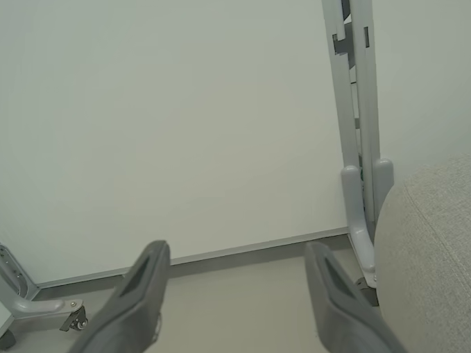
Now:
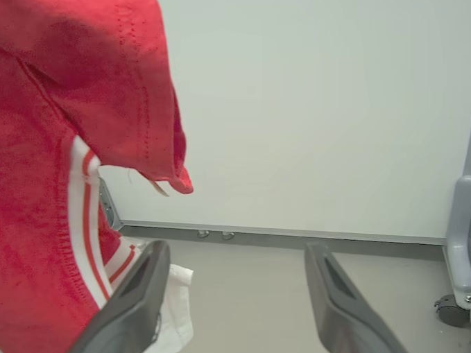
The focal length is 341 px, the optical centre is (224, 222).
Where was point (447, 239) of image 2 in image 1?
[349, 227]
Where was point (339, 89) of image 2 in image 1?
[215, 110]
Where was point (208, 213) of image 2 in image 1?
[126, 255]
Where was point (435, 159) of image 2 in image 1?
[317, 157]
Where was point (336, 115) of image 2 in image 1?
[219, 135]
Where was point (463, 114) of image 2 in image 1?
[328, 112]
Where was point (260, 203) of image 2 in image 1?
[173, 233]
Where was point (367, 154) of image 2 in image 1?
[258, 165]
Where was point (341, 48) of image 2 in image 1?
[206, 73]
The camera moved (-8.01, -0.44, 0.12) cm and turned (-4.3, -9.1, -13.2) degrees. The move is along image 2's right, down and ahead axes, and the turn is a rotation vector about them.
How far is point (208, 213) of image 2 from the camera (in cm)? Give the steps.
Same point in image 1: (126, 255)
Lens distortion: small
Corrected for the turn = (126, 255) rotated by (4.3, 9.1, 13.2) degrees = (180, 212)
Shift in x = 180 − 208 = -28 px
Pixels from centre = 180 − 224 = -44 px
Depth = (focal length × move right − pixels from centre × move ahead) / shift = (341 × (-8.01) − (-44) × 0.12) / (-28) = (-2731.41 − (-5.28)) / (-28) = -2726.13 / (-28) = 97.4 cm
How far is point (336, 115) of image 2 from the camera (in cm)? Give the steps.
Same point in image 1: (219, 135)
Lens distortion: small
Corrected for the turn = (219, 135) rotated by (4.3, 9.1, 13.2) degrees = (297, 113)
Shift in x = 297 − 336 = -39 px
Pixels from centre = 297 − 224 = 73 px
Depth = (focal length × move right − pixels from centre × move ahead) / shift = (341 × (-8.01) − 73 × 0.12) / (-39) = (-2731.41 − 8.76) / (-39) = -2740.17 / (-39) = 70.3 cm
